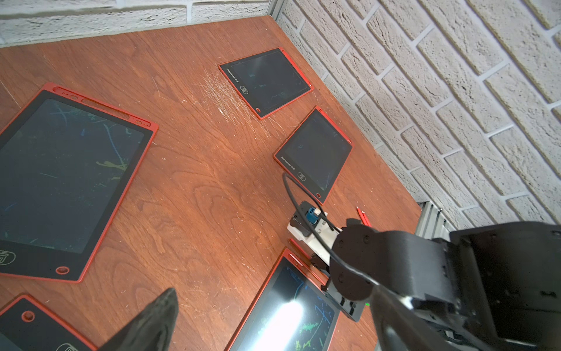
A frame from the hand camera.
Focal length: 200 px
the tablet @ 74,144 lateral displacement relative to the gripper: 271 mm left.
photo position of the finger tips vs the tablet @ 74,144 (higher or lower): Lower.
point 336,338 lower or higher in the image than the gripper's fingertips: Lower.
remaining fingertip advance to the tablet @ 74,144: 193 mm.
